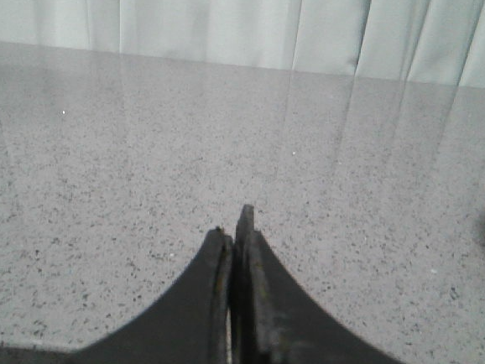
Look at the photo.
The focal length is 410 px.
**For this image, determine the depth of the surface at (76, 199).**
29.2 centimetres

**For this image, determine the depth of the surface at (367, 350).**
6.5 centimetres

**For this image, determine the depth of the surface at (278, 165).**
37.6 centimetres

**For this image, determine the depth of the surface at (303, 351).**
6.2 centimetres

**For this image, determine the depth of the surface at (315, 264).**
25.1 centimetres

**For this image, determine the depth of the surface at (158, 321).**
7.0 centimetres

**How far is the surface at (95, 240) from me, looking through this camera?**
25.3 centimetres

